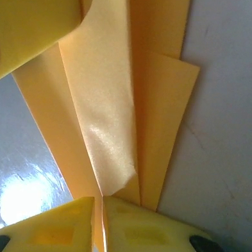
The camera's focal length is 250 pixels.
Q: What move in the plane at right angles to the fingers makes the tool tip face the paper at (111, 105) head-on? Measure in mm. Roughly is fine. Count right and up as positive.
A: (3, 44)
